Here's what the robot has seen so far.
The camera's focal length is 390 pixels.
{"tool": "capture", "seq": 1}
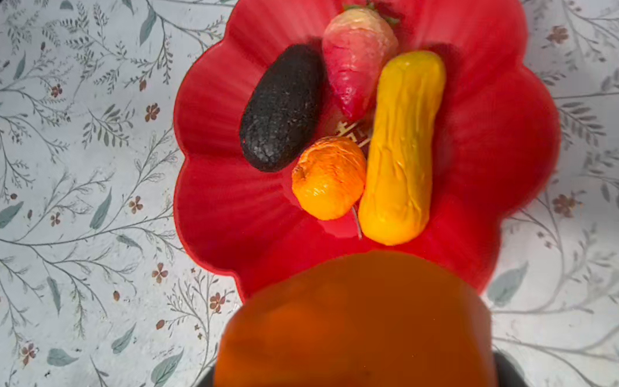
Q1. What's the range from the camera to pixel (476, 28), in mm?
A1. 236

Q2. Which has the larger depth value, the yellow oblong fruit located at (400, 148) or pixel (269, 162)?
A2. pixel (269, 162)

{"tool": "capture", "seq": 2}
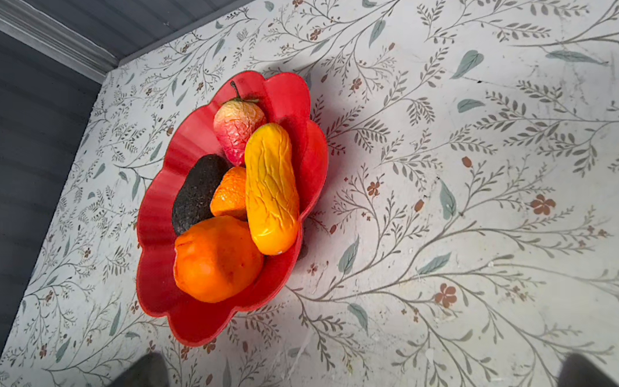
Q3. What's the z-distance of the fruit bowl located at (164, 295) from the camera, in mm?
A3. 419

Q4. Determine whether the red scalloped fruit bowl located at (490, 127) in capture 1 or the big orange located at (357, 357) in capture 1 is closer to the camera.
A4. big orange

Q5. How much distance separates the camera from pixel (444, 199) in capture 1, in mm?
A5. 249

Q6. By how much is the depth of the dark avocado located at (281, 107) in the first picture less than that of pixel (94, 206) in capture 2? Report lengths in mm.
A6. 397

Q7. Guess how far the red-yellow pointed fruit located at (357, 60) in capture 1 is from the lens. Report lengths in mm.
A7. 251

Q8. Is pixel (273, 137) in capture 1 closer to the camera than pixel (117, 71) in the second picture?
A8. Yes

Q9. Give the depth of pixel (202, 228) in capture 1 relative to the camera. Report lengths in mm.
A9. 280

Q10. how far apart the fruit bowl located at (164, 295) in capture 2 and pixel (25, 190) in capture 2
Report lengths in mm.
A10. 502

